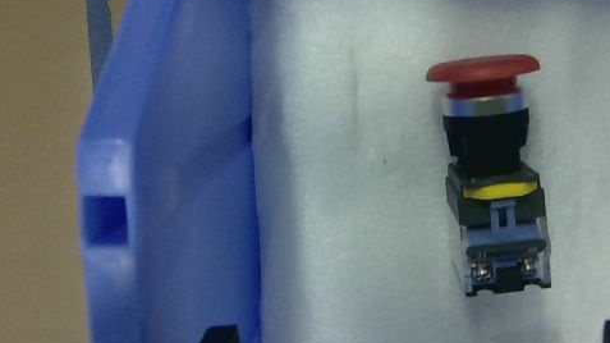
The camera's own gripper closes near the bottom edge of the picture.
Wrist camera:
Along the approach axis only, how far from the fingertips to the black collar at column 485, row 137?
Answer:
0.043 m.
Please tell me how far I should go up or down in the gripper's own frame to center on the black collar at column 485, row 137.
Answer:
Up by 0.049 m.
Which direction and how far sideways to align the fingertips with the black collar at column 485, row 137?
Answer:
Right by 0.025 m.
